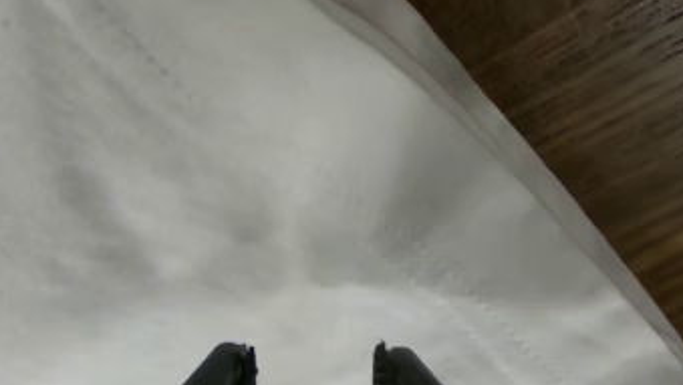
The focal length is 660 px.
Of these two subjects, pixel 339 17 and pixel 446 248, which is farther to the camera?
pixel 446 248

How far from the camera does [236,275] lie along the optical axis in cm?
12.0

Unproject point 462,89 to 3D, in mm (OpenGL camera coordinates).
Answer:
(19, 16, -101)

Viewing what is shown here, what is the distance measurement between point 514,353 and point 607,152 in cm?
4.5

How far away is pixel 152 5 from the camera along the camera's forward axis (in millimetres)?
91

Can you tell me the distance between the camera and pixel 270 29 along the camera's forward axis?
93 millimetres

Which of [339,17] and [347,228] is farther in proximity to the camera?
[347,228]

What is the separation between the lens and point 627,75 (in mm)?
104

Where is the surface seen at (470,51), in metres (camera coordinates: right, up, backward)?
(0.020, 0.022, -0.100)

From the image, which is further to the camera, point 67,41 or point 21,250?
point 21,250

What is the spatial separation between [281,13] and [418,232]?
0.045 m

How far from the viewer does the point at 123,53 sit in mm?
95

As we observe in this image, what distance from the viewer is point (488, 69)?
4.02 inches

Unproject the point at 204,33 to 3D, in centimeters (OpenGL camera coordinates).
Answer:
(-2.0, 2.3, -9.4)

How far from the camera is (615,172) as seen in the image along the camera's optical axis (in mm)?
114

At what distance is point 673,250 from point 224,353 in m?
0.085

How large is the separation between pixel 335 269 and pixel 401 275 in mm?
12

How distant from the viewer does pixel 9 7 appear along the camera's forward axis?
0.296ft

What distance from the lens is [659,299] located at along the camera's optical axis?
5.14 inches
